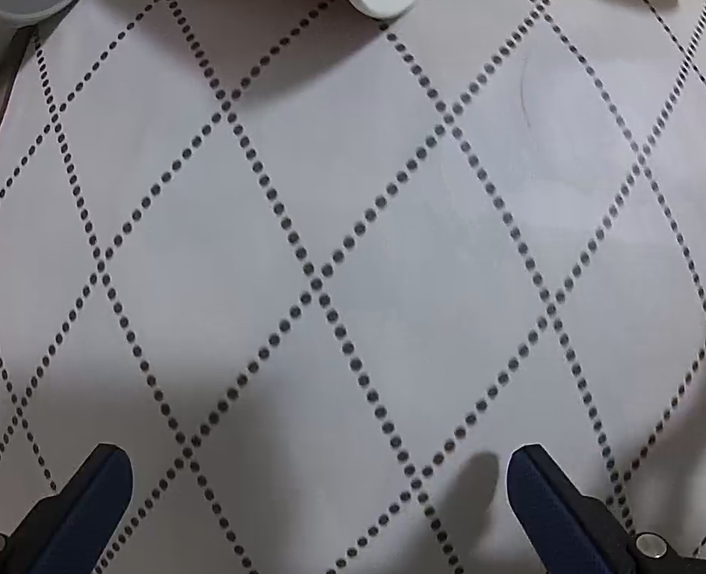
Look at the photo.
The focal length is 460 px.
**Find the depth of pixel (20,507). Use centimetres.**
Approximately 11.3 cm

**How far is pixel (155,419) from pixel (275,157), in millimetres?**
Approximately 79 mm

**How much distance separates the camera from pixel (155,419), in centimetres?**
Approximately 11.5 cm

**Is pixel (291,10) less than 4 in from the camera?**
No

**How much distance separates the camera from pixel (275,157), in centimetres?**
Approximately 11.9 cm

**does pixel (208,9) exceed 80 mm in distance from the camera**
Yes

